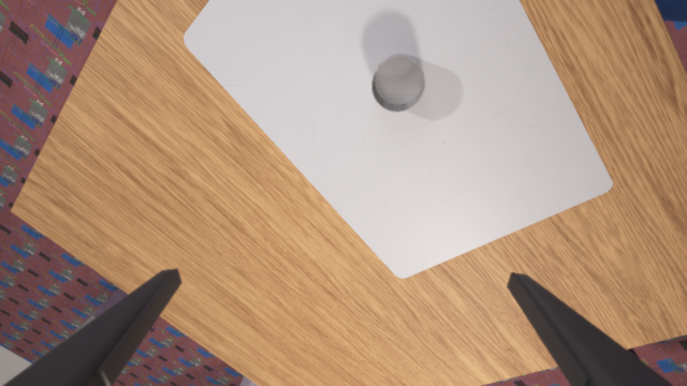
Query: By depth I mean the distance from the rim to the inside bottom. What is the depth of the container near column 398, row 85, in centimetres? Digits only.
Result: 2.8
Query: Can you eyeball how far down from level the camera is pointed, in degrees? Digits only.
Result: 58
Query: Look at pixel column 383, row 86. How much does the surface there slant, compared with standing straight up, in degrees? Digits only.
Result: 90
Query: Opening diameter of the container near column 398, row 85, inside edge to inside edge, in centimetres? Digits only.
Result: 5.9
